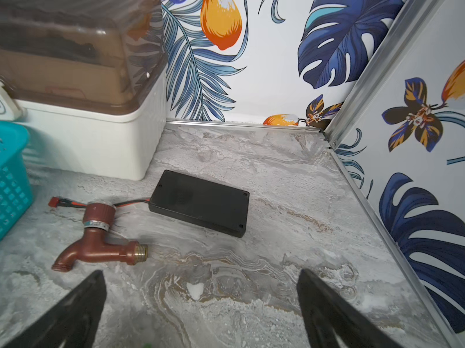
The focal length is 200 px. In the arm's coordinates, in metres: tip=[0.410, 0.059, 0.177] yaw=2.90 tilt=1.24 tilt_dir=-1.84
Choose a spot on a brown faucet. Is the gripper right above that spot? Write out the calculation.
Brown faucet: pixel (102, 244)
Spot straight below the gripper: (189, 333)
Offset right in the image ≈ -0.117 m
Offset up in the image ≈ 0.078 m
Image right, in the arm's axes = (cos(yaw), sin(yaw)) = (cos(2.90), sin(2.90)) = (-0.971, 0.239)
Image up, in the arm's axes = (-sin(yaw), cos(yaw)) = (-0.239, -0.971)
Move = offset right * image right + offset up * image up = -0.117 * (-0.971, 0.239) + 0.078 * (-0.239, -0.971) = (0.095, -0.104) m
Target = tip + move = (0.410, 0.059) + (0.095, -0.104) = (0.505, -0.045) m
Length of the move = sqrt(0.095^2 + (-0.104)^2) = 0.141 m
Lined up (within 0.02 m)? 0.141 >= 0.02, so no
